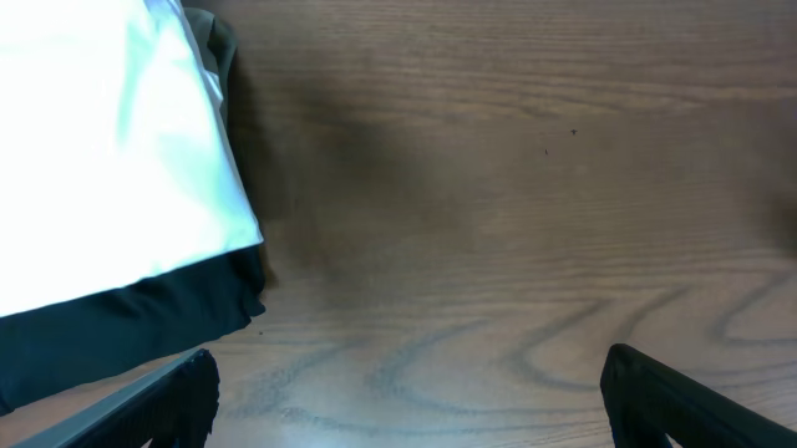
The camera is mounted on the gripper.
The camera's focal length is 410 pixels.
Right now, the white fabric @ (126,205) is 203 millimeters from the gripper tips.
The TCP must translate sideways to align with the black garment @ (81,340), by 187 millimeters to the left.
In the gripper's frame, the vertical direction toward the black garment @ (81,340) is down.
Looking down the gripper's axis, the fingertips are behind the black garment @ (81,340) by 109 millimeters.
